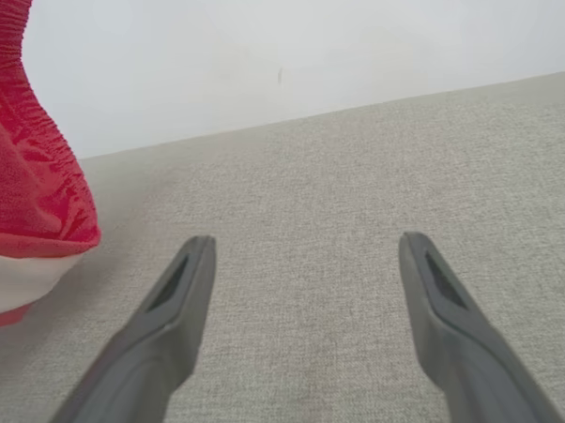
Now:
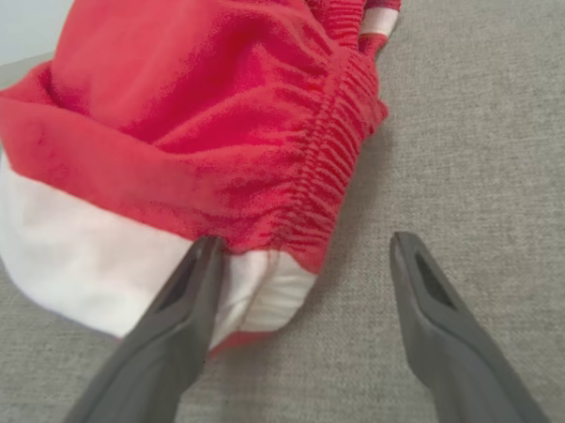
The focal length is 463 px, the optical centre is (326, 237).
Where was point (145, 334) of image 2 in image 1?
on the gripper
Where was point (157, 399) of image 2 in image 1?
on the gripper
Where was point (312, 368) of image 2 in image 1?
[235, 392]
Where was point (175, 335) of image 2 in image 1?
on the gripper
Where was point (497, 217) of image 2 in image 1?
[346, 301]
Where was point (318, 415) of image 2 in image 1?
[238, 418]
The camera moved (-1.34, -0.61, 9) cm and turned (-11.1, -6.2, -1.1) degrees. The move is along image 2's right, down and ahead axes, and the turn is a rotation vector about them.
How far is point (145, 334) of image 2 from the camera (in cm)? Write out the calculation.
In image 1: it moves with the camera, so can't triangulate
Depth ≈ 8.0 cm
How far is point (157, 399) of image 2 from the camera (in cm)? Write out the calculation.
In image 1: it moves with the camera, so can't triangulate
Depth ≈ 7.3 cm
